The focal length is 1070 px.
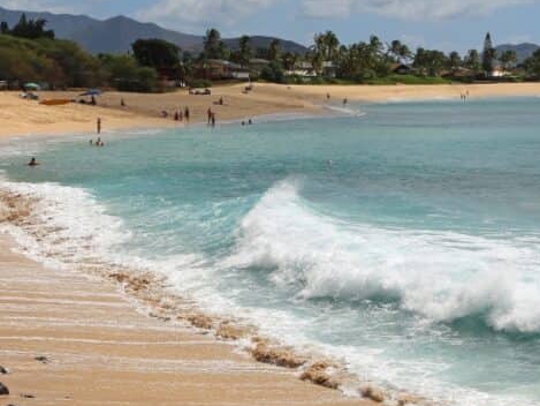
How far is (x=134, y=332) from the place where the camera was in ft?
48.3

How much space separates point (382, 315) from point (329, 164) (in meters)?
33.0

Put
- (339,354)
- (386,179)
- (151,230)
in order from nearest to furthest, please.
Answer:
(339,354) → (151,230) → (386,179)

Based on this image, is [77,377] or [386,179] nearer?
[77,377]

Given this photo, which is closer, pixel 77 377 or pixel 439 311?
pixel 77 377

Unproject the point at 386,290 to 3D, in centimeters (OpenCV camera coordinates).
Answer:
(185, 139, 1713)

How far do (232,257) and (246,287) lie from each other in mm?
2716

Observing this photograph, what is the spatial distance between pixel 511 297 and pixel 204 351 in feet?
15.5

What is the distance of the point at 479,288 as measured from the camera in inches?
631

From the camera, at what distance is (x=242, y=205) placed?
2885 centimetres

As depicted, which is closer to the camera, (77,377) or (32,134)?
(77,377)

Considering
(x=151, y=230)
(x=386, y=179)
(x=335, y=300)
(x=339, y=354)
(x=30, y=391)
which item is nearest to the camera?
(x=30, y=391)

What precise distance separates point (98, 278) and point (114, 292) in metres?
1.47

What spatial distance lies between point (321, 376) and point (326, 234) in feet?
34.2

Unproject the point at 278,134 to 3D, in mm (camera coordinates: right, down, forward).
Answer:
(558, -4928, 77421)

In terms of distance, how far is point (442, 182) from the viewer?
39384 millimetres

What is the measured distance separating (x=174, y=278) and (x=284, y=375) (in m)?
6.95

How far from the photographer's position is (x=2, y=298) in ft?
53.8

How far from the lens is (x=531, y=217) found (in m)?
28.6

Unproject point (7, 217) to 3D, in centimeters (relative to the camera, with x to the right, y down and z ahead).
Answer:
(-698, 38, 2805)

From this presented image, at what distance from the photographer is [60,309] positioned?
15.9 m

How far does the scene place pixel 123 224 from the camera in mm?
26816

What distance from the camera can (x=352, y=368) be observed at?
12928 mm
